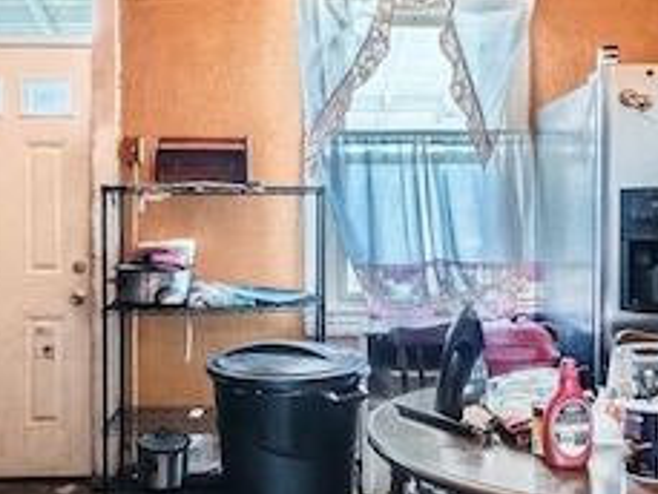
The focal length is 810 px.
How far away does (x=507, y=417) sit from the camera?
1.90m

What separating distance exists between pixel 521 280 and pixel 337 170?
0.98 meters

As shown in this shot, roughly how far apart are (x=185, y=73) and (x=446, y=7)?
49.4 inches

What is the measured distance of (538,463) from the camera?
173 centimetres

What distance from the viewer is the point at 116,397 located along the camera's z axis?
3739mm

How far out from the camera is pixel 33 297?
12.1 ft

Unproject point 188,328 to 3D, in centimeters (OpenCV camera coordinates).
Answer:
(-66, 37, 375)

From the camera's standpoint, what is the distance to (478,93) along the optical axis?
3.75 meters

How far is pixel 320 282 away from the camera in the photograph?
3.57 metres

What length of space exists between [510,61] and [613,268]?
1.31 metres

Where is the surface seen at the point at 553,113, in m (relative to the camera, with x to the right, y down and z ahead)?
(0.96, -0.58, 3.52)

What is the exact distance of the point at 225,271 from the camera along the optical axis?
12.4 ft

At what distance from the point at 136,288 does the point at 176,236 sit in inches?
18.4

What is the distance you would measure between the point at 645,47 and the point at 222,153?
2054mm

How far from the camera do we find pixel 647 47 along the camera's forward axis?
3853 millimetres

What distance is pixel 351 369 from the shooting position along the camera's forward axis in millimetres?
2763

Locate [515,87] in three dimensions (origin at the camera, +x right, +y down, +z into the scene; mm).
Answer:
(865, -754, 3798)

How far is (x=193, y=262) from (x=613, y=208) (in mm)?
1818
